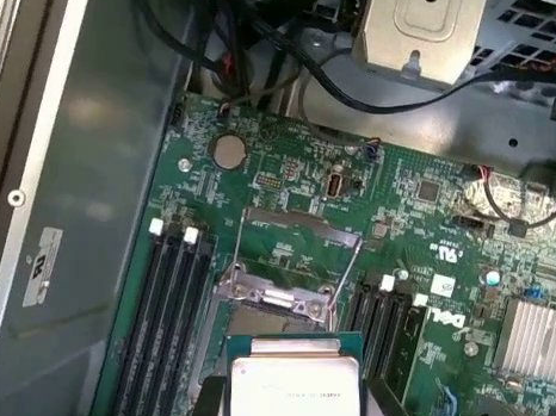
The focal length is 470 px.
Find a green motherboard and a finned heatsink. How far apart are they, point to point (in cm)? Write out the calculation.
Green motherboard: pixel (436, 246), depth ≈ 28.5 cm
Finned heatsink: pixel (542, 342), depth ≈ 27.3 cm
Gap across the image ≈ 8.1 cm
Depth gap = 28.5 − 27.3 = 1.2 cm
Distance = √(gap across the image² + depth gap²) = √(8.1² + 1.2²) = 8.2 cm
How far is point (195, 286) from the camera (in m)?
0.284
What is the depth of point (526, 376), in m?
0.283
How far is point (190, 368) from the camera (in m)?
0.285
